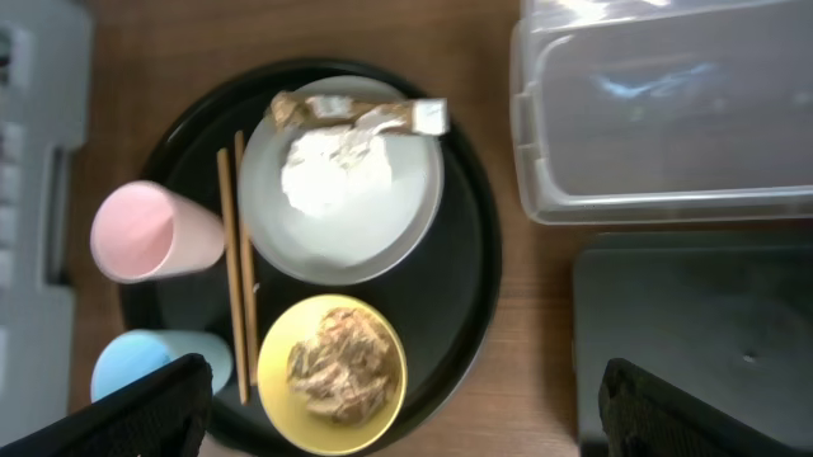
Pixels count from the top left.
Turning the photo 90 degrees so its right edge becomes the bottom, would the pink cup be below or above the gripper?
Answer:
above
Suppose the picture were reflected as in a mirror. Where would the pink cup sit relative to the gripper, right or left?
Answer:
right
